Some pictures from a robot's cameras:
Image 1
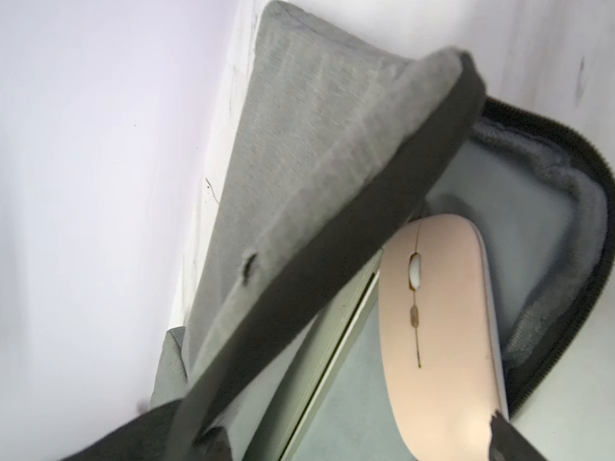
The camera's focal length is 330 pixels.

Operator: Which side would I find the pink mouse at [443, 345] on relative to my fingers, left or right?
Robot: Right.
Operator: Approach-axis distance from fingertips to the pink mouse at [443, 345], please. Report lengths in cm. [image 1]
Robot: 4.4 centimetres.
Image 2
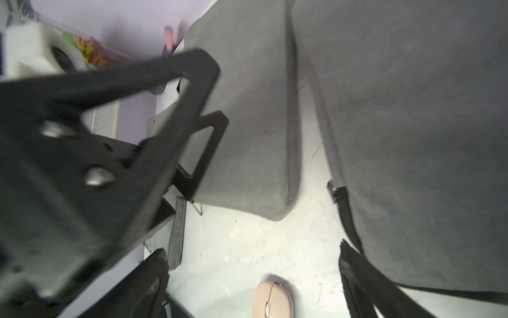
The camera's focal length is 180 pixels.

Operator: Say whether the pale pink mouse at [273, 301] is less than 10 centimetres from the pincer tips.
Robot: No.
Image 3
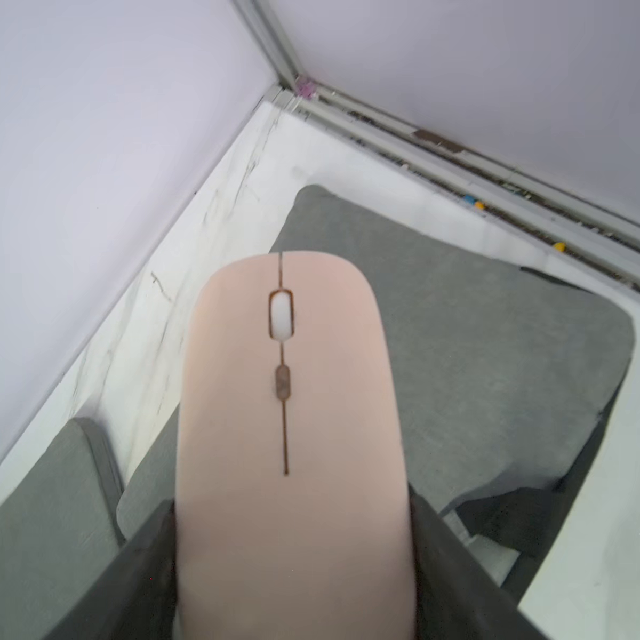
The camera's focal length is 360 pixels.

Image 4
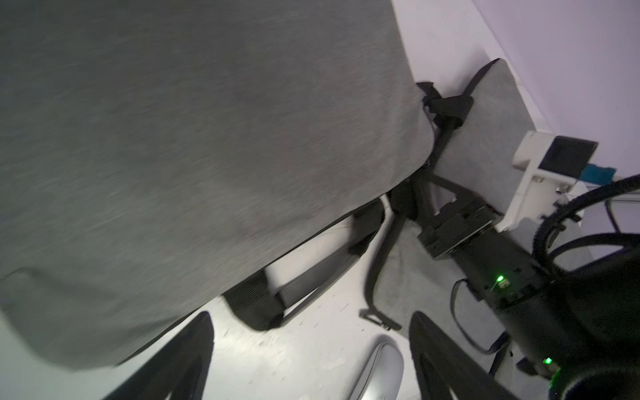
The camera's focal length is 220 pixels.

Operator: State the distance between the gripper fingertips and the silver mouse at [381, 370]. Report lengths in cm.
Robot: 25.9 centimetres.
